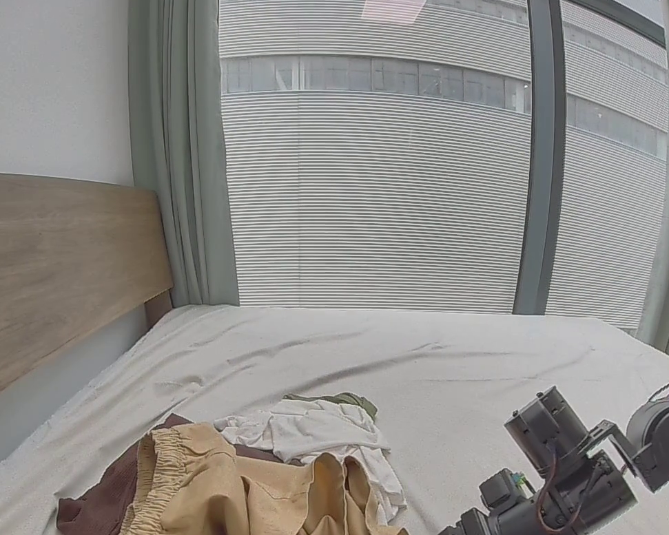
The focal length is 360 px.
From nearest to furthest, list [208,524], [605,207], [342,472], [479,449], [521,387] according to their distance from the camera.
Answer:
[208,524] → [342,472] → [479,449] → [521,387] → [605,207]

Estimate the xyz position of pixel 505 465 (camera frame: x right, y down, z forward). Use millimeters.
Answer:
(283, 297, 483)

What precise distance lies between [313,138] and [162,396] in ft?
3.938

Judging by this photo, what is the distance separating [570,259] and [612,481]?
5.373ft

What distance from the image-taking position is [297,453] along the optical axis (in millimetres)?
440

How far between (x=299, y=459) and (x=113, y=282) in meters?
0.796

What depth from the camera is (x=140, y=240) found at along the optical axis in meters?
1.142

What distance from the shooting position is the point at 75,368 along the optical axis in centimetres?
71.5

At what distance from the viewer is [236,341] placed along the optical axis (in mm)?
979

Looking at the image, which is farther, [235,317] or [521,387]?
[235,317]

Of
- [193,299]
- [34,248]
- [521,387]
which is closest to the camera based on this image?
[34,248]

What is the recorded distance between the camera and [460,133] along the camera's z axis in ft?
5.124

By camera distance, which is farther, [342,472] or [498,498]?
[342,472]

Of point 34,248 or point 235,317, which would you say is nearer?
point 34,248

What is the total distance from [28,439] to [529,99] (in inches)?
84.16

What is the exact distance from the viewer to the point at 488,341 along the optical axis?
1083 millimetres

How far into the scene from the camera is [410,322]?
126.1 cm

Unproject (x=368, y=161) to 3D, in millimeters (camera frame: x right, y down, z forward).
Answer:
(142, -447, 1535)

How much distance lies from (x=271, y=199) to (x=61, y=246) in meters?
0.899

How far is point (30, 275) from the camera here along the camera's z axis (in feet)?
1.930

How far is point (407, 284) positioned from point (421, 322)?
332mm

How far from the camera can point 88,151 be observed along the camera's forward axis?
960 mm

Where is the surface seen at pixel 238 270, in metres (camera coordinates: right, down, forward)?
(-0.406, 0.002, 1.504)
